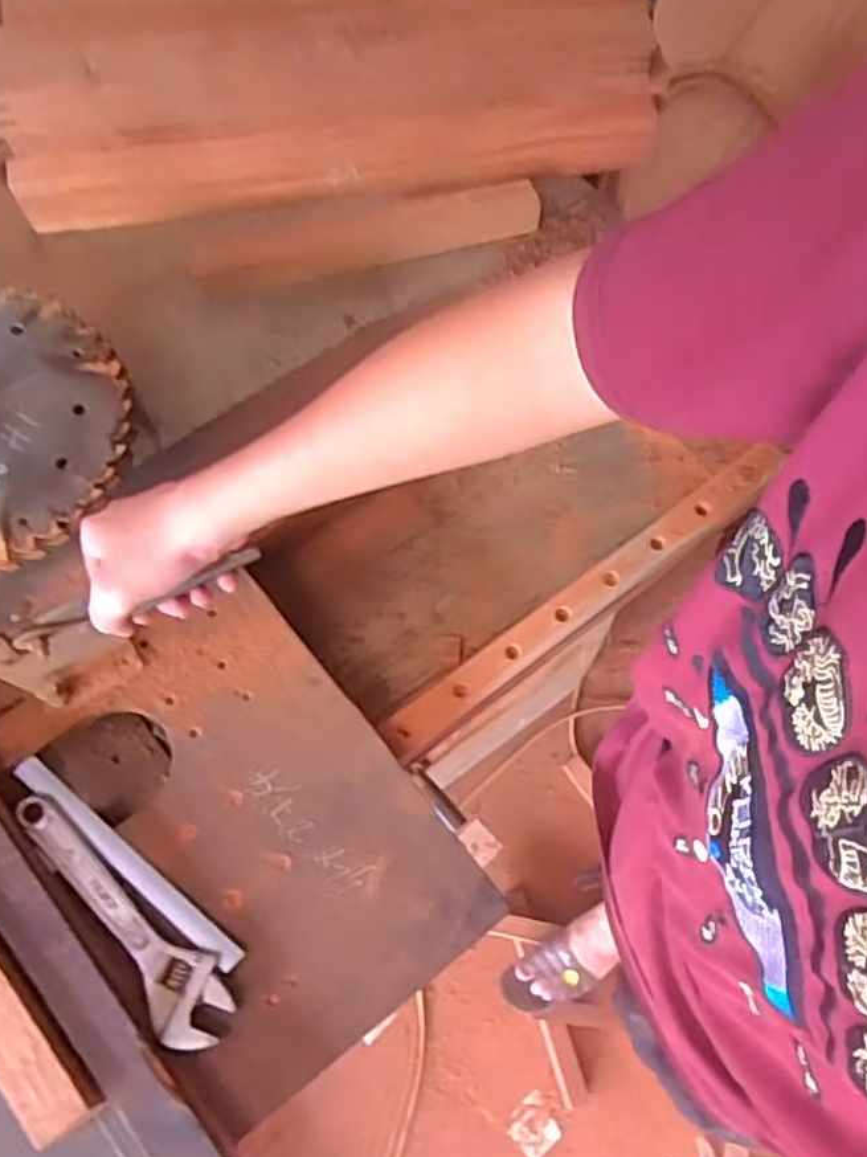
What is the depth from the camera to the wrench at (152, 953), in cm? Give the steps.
Edges: (38, 795), (202, 1051)
True span across the line of sight: about 19.2 cm
Span in pixels = sqrt((202 - 38)^2 + (1051 - 795)^2) = 304 px
Focal length: about 820 px
Distance from the camera = focal length * true span / span in pixels = 820 * 19.2 / 304 = 51.8 cm
